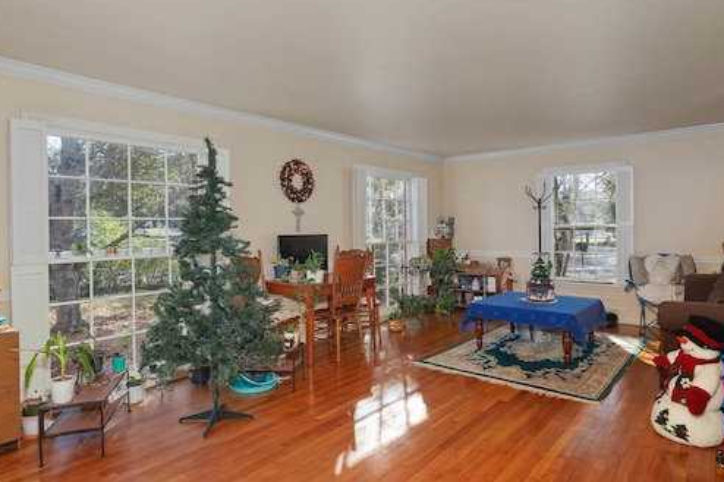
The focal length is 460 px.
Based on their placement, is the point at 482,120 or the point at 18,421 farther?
the point at 482,120

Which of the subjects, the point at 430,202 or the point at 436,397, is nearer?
the point at 436,397

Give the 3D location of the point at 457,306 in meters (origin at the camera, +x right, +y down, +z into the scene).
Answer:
(1.46, 1.00, 6.93)

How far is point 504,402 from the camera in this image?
348 centimetres

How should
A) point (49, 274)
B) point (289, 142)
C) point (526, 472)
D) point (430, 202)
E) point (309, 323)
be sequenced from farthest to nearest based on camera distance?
point (430, 202) → point (289, 142) → point (309, 323) → point (49, 274) → point (526, 472)

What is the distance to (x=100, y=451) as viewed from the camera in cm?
285

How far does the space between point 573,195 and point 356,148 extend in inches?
126

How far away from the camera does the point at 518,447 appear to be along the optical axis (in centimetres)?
279

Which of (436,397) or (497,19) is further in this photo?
(436,397)

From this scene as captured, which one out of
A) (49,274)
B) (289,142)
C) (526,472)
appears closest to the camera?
(526,472)

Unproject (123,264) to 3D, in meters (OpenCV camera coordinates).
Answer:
(-2.01, 0.20, 3.87)

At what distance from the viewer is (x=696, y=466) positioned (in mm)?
2548

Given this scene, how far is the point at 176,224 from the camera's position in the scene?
4.20 metres

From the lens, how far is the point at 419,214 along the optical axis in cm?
709

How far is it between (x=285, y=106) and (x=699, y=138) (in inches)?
195

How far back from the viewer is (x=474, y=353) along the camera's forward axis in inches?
183

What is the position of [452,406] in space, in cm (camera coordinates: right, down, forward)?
(67, 123, 341)

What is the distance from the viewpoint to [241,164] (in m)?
4.66

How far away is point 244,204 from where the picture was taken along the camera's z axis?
468cm

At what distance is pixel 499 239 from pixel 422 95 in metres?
3.77

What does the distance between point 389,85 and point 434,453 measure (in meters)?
2.75

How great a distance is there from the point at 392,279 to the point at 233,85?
3.82 meters

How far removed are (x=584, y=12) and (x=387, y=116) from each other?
2.49 meters
